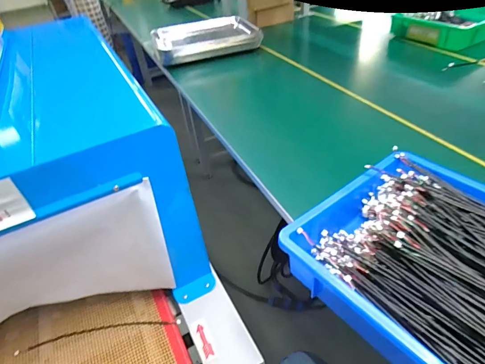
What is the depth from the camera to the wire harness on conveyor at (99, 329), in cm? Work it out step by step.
Edge pixels: (27, 348), (176, 321)
Physical span across the view ≈ 26.6 cm
Span in pixels = √((176 − 27)² + (348 − 321)²) = 151 px
Focal length ≈ 330 px
Depth = focal length × physical span / span in pixels = 330 × 26.6 / 151 = 58.1 cm
